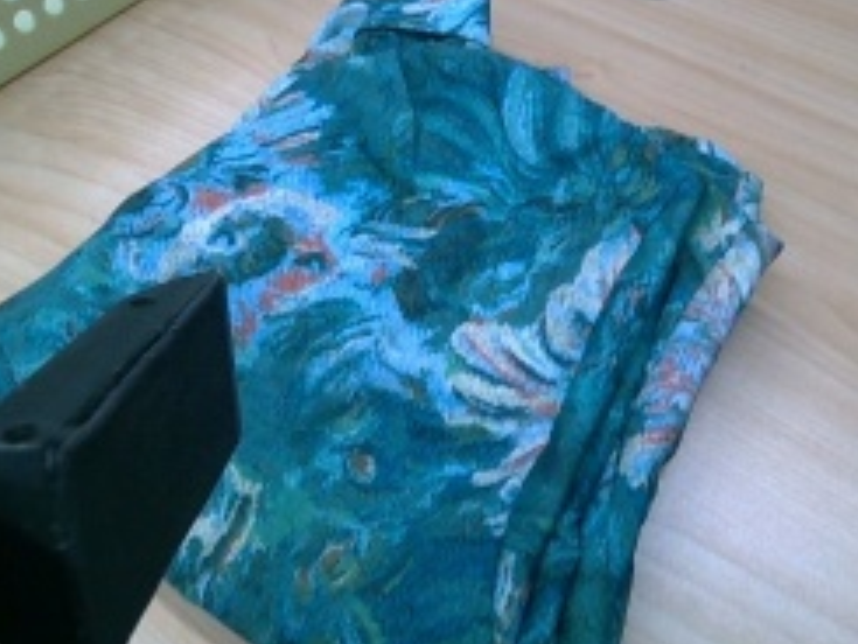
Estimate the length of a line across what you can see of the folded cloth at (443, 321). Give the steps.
Real span ~ 19.3 cm
Endpoints: (200, 604), (618, 118)
Apparent span = sqrt((618 - 200)**2 + (604 - 118)**2) = 641 px
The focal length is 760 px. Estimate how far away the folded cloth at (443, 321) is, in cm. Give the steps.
Distance = focal length * real span / apparent span = 760 * 19.3 / 641 = 22.9 cm
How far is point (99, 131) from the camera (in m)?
0.313
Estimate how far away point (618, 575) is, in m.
0.194
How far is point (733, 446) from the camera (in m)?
0.240
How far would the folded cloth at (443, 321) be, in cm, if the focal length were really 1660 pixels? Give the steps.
Distance = focal length * real span / apparent span = 1660 * 19.3 / 641 = 50.0 cm
